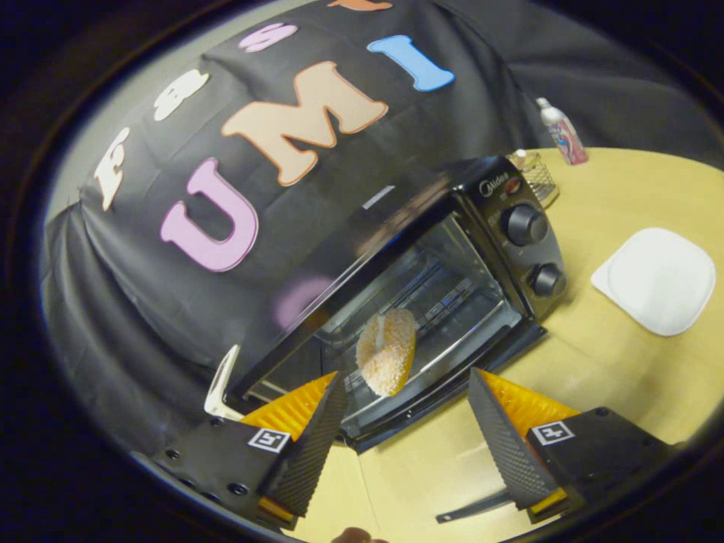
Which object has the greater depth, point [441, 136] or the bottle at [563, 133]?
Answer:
Point [441, 136] sits farther back.
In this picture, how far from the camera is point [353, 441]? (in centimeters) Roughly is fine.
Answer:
Its depth is about 21 cm.
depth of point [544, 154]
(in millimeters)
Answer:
Roughly 474 mm.
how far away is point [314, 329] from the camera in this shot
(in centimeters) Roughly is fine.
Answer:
Roughly 16 cm.
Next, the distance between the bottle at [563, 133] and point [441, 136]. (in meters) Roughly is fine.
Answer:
Just about 0.34 m.
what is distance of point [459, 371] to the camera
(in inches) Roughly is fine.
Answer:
Point [459, 371] sits about 8 in away.
